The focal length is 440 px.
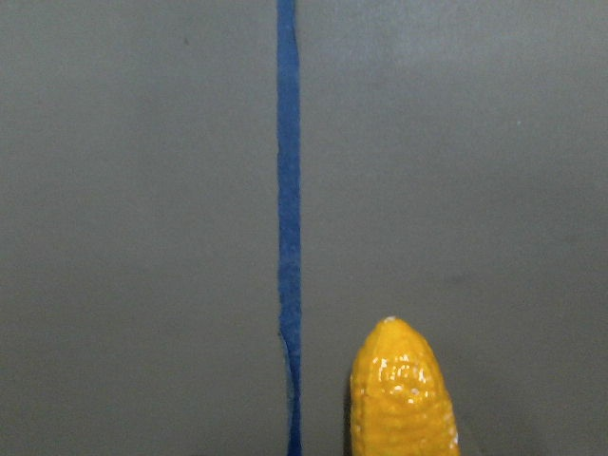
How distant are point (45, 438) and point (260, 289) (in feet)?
0.40

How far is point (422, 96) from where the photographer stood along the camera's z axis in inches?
7.19

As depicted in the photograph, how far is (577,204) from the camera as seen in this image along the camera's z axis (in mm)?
177

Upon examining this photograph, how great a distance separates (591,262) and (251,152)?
0.482 feet

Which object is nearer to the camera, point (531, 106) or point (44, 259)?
point (531, 106)

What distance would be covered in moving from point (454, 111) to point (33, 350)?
0.21 meters

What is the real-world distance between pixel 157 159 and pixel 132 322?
2.88 inches

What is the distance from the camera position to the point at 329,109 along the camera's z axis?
18.6 centimetres

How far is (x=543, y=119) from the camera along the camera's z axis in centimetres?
17.8

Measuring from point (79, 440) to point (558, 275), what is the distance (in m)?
0.22

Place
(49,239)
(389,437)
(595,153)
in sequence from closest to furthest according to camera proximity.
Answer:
(389,437) → (595,153) → (49,239)

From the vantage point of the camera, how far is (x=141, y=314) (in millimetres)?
195

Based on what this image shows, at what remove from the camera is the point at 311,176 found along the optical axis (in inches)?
7.36

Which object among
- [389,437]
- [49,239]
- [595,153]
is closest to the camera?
[389,437]

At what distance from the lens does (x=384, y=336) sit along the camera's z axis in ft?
0.52

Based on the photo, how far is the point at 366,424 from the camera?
5.92 inches

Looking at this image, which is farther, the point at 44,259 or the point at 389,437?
the point at 44,259

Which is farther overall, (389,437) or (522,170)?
(522,170)

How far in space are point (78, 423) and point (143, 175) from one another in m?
0.12

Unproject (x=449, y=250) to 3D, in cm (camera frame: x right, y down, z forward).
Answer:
(6.0, 1.0, 18.2)

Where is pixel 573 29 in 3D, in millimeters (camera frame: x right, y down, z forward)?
(109, -80, 177)

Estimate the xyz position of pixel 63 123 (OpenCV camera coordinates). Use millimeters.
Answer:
(-109, -46, 198)

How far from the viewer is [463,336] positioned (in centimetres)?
18.1
